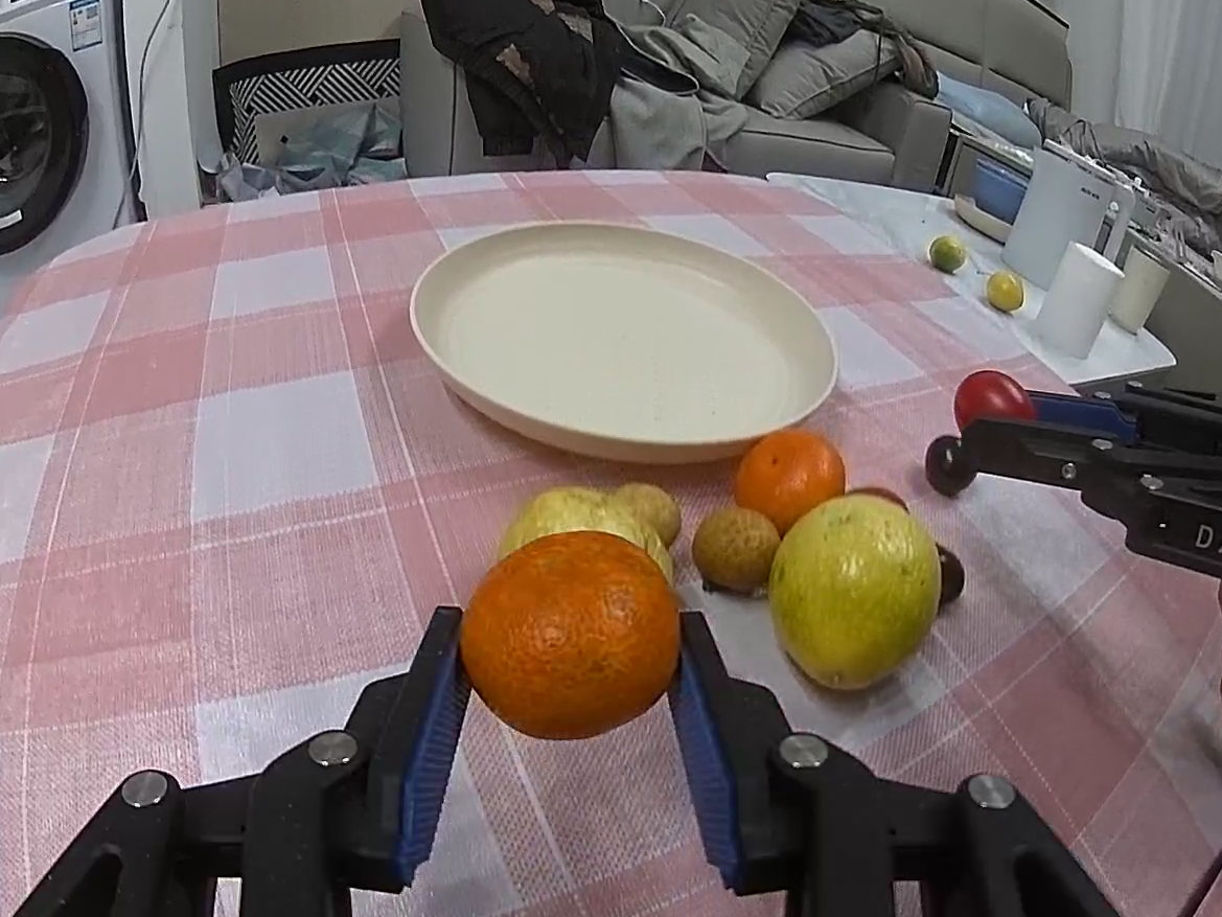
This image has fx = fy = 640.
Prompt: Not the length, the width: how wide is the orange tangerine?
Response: 3.6 centimetres

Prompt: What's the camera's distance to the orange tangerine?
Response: 9.0 centimetres

